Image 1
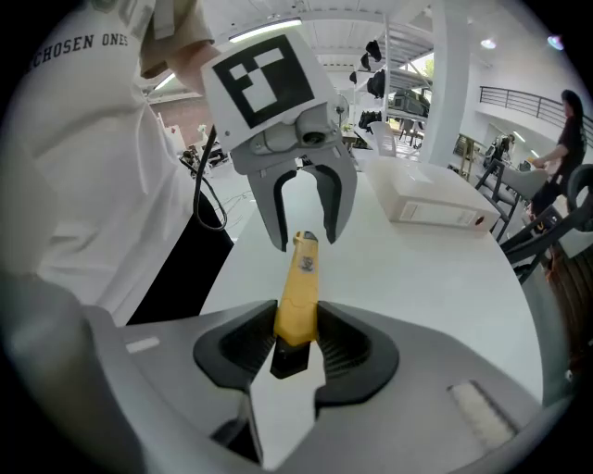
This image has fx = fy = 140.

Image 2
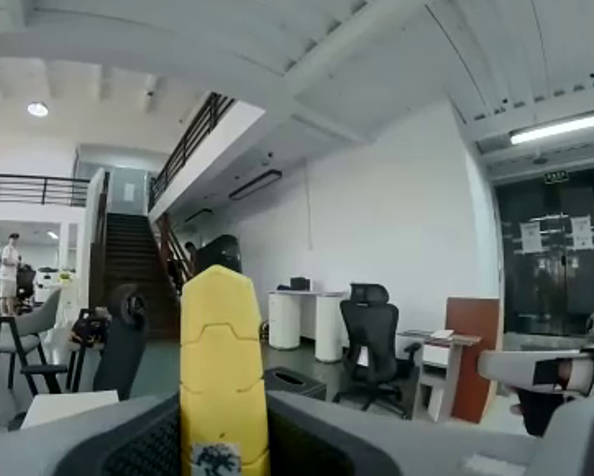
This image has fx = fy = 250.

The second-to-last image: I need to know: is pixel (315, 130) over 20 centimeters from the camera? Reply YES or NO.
NO.

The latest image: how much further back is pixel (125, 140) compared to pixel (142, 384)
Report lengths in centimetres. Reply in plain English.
The difference in camera distance, pixel (125, 140) minus pixel (142, 384), is 403.9 centimeters.

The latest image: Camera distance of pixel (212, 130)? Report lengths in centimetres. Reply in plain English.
The range from the camera to pixel (212, 130) is 294.2 centimeters.

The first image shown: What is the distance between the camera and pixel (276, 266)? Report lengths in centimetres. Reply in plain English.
Along the camera's viewing axis, pixel (276, 266) is 19.3 centimeters out.

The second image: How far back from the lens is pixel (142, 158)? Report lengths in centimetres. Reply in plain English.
Pixel (142, 158) appears at a camera distance of 615.2 centimeters.

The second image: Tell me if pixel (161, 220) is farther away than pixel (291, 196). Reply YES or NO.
YES.

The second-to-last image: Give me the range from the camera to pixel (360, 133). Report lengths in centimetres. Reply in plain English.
Measured from the camera, pixel (360, 133) is 169.1 centimeters away.

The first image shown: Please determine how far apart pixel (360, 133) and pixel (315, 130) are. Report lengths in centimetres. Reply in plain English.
The distance separating pixel (360, 133) and pixel (315, 130) is roughly 229.3 centimeters.

